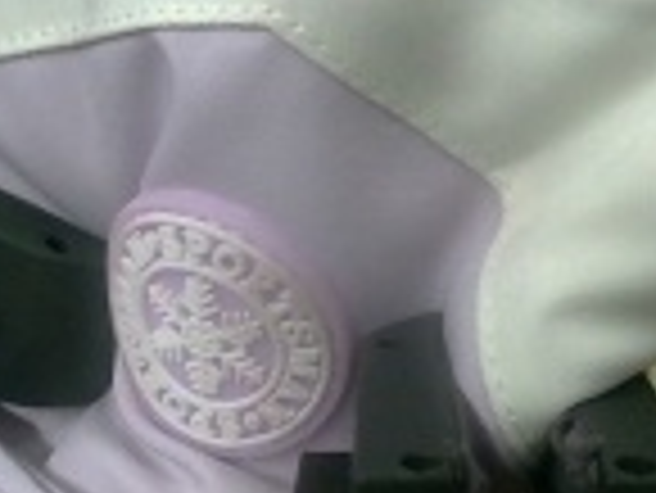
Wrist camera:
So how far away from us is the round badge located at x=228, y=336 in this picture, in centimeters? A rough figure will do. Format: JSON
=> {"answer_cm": 10}
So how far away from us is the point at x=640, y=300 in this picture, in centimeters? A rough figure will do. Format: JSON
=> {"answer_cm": 9}
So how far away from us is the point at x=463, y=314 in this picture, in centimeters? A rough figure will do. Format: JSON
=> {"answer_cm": 9}
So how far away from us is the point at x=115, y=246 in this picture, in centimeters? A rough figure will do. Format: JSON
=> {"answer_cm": 10}
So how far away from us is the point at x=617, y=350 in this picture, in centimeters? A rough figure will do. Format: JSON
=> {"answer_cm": 9}
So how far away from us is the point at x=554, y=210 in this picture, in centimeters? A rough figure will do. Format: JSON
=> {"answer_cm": 9}
